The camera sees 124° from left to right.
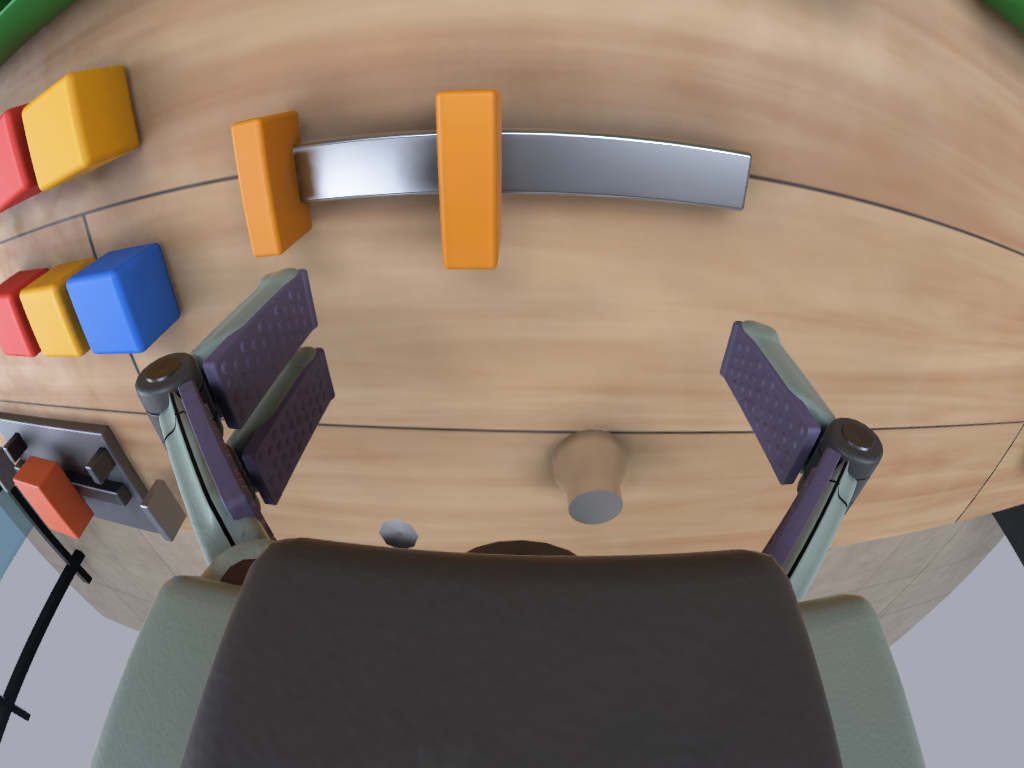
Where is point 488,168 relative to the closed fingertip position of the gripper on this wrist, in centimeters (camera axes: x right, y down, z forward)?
(-1.0, -5.1, -0.2)

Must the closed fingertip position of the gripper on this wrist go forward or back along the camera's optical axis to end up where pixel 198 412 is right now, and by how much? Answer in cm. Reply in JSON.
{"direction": "back", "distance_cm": 6.2}

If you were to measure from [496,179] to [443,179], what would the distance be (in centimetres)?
1.6

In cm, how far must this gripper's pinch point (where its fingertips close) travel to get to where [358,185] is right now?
10.1

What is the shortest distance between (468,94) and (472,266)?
5.5cm

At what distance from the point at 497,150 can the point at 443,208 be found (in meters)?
0.024

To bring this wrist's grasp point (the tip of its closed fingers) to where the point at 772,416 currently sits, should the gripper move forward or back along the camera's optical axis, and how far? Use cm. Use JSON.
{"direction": "back", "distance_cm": 2.9}

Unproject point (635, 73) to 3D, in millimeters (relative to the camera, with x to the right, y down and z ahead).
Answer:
(50, -125, 157)

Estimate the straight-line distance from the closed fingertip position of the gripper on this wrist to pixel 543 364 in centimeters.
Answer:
11.0

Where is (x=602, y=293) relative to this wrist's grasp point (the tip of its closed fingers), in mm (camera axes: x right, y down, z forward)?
(39, -30, 85)

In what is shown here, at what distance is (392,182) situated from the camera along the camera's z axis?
0.171 meters

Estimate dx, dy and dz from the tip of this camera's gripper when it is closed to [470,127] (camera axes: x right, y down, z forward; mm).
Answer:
(-15, -61, -9)

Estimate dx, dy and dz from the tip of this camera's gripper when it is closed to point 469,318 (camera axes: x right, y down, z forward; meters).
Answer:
(-0.024, -0.019, 0.095)

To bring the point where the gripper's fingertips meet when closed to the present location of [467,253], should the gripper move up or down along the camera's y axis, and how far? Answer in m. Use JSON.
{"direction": "up", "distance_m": 0.029}

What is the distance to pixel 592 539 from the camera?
0.331 metres

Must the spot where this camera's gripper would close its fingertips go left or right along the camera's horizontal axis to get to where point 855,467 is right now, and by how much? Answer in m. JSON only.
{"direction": "right", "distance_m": 0.068}

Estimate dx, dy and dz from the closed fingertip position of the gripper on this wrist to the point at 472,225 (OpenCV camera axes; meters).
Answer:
(-0.016, -0.036, 0.009)

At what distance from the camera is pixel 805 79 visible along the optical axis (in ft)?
0.488

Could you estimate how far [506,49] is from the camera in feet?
0.504

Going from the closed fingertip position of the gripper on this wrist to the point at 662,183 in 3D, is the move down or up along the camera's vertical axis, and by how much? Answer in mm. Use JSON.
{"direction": "up", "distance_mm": 66}
